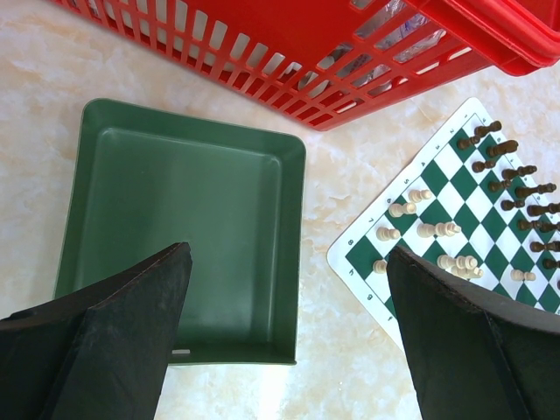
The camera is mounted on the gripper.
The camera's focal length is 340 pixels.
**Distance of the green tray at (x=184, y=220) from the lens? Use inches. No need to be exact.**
The photo places the green tray at (x=184, y=220) at a depth of 13 inches.

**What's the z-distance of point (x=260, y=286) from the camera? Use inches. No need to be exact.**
From where the picture was taken, point (x=260, y=286) is about 13 inches away.

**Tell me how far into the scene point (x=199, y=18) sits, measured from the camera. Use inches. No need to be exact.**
Relative to the camera, point (x=199, y=18) sits at a depth of 10 inches.

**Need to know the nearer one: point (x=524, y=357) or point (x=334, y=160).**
Between point (x=524, y=357) and point (x=334, y=160), the one closer to the camera is point (x=524, y=357).

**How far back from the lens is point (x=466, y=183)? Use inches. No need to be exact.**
The photo places point (x=466, y=183) at a depth of 18 inches.

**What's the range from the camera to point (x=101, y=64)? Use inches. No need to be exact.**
The z-distance from the camera to point (x=101, y=64) is 12 inches.

